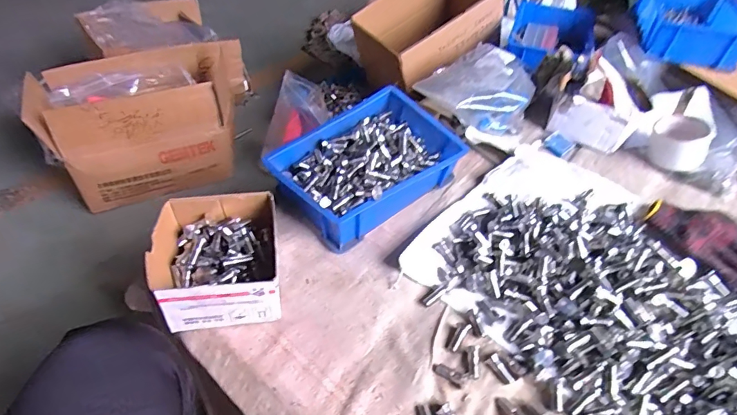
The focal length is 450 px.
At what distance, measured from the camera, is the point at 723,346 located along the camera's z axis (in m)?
0.52

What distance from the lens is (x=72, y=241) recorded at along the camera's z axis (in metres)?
1.09

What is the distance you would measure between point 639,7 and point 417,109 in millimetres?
678

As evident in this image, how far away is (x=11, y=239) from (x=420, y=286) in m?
1.07

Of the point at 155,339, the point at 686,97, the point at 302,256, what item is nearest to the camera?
the point at 155,339

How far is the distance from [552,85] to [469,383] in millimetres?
641

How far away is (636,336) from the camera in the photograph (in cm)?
52.2

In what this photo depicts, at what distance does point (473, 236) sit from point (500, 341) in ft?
0.51

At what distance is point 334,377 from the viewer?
50.7cm

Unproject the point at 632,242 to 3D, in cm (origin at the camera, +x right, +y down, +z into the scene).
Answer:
(34.1, 4.5, 58.3)

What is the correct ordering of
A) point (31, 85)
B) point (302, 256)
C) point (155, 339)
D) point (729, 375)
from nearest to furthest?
point (155, 339) < point (729, 375) < point (302, 256) < point (31, 85)

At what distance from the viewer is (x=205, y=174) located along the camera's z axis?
1.15 metres

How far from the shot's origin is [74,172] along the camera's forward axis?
1025 mm

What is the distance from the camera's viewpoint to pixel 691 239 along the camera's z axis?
626 millimetres

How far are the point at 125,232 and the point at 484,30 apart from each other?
39.39 inches

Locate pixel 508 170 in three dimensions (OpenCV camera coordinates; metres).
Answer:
(0.230, -0.061, 0.742)

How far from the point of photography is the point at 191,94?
1.02 m

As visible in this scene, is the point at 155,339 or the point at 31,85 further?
the point at 31,85

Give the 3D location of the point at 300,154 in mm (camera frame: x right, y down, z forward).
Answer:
(-104, -81, 691)

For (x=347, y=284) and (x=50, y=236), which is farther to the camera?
(x=50, y=236)

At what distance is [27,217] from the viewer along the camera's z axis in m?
1.13

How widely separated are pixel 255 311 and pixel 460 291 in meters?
0.26

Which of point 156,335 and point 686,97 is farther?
point 686,97
